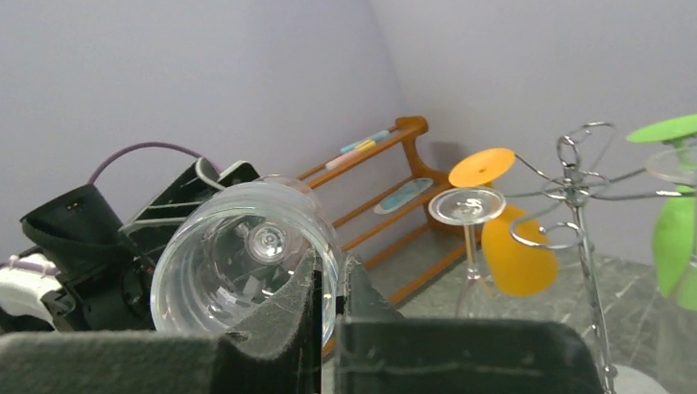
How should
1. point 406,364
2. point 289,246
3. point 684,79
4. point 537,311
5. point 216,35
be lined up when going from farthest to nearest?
point 216,35, point 537,311, point 684,79, point 289,246, point 406,364

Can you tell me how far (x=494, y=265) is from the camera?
19.81 inches

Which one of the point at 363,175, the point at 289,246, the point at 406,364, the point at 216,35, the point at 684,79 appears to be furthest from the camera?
the point at 363,175

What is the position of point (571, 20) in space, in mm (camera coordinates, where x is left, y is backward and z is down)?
(-330, -614, -261)

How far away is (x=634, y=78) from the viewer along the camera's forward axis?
579 mm

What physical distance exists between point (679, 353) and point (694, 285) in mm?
240

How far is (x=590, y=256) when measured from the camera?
1.222 feet

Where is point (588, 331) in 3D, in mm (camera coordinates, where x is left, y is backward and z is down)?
(-360, -611, 202)

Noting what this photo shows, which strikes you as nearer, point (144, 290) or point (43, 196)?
point (144, 290)

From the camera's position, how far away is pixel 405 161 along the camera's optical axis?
41.14 inches

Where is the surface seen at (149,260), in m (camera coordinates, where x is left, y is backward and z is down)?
(0.122, -0.254, 0.039)

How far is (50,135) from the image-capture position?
0.697m

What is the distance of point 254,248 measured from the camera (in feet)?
0.550

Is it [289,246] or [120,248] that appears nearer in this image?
[289,246]

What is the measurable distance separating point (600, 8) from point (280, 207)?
62.4cm

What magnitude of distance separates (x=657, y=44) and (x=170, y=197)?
0.614 meters

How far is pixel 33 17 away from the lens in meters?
0.674

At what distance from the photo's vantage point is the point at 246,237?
166 millimetres

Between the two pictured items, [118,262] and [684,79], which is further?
[684,79]

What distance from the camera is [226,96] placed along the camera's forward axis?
82.6 cm

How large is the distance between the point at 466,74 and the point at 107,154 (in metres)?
0.688

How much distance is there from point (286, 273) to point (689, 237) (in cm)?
38.4

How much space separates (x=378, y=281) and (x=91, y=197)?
70.1 cm
